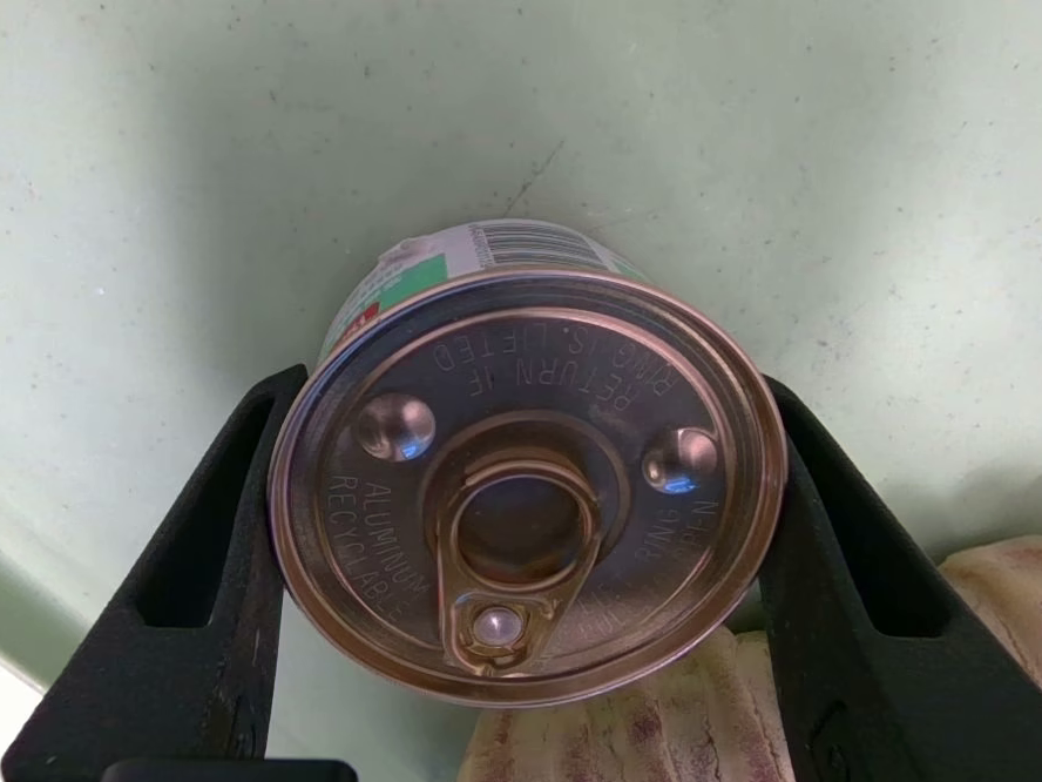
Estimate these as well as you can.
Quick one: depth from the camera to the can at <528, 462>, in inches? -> 3.7 inches.
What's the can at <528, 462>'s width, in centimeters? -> 6.5 centimeters.
